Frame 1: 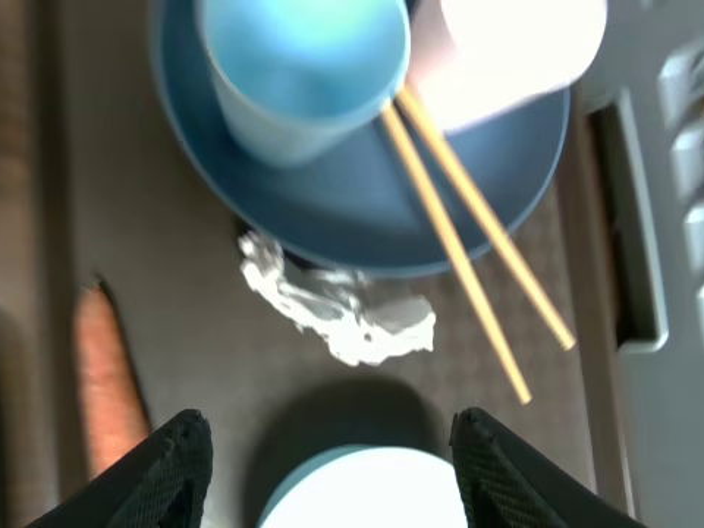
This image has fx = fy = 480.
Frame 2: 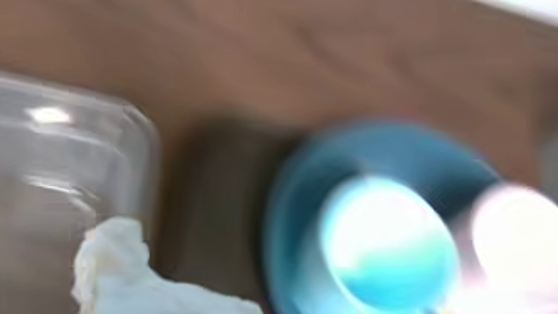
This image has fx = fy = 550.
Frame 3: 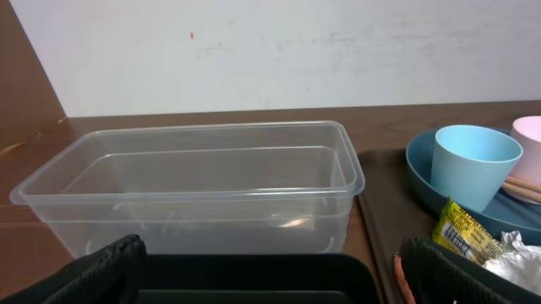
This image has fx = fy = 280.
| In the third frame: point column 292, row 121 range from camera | 55.8 cm |
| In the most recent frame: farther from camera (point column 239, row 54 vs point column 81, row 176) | Point column 239, row 54 |
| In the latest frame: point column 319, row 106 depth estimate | 60.0 cm |
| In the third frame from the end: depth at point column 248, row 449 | 23.0 cm |
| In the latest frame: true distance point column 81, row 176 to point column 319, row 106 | 45.0 cm |
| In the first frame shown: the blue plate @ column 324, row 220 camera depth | 24.5 cm |
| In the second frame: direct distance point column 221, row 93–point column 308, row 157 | 9.6 cm |
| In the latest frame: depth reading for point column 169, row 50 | 54.9 cm |
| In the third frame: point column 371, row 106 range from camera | 59.1 cm |
